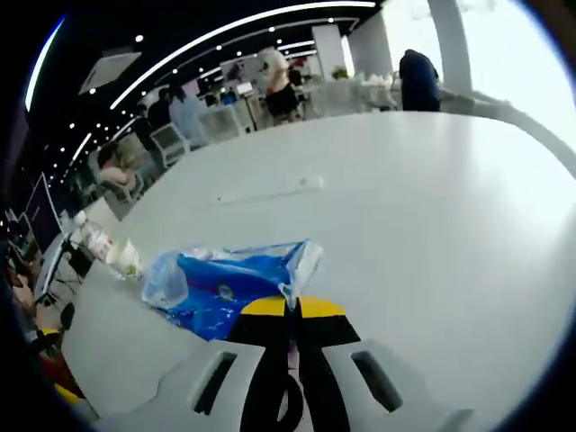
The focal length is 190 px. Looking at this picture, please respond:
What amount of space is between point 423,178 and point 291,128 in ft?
2.02

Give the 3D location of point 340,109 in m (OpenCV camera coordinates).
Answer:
(0.527, -1.114, 1.797)

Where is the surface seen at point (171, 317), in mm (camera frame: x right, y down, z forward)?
(-168, 147, 199)

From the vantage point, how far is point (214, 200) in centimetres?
43.1

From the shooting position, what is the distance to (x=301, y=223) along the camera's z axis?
30.1 centimetres

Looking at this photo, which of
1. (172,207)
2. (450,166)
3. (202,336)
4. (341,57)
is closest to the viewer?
(202,336)

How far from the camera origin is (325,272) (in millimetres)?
223

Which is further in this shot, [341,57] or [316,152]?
[341,57]

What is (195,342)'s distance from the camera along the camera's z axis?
17.4 cm

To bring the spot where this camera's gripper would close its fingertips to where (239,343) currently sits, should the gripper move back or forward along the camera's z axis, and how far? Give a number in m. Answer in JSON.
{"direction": "back", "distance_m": 0.067}

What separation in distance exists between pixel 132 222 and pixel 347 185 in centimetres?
66.4

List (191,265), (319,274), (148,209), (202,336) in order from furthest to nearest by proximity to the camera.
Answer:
(148,209) → (319,274) → (191,265) → (202,336)

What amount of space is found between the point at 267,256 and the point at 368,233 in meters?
0.17

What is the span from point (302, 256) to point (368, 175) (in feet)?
0.98

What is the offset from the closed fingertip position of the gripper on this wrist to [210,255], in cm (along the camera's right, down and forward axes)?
(-8.0, -2.0, 2.0)

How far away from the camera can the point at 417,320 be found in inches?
5.61

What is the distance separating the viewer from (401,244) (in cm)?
22.2

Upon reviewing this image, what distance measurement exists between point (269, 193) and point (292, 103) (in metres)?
2.27

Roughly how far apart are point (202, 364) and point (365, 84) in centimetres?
317.3

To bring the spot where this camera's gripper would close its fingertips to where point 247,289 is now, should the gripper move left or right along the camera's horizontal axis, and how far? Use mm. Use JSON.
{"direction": "left", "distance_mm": 44}

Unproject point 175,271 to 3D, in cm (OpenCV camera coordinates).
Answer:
(-18.9, 9.5, 25.8)

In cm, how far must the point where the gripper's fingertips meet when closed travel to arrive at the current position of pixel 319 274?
9.9

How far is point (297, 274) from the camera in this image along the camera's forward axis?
4.59 inches

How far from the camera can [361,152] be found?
44.9 centimetres

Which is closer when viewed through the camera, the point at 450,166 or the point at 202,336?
the point at 202,336

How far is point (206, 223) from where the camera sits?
1.190 ft

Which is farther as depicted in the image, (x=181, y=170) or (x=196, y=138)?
(x=196, y=138)
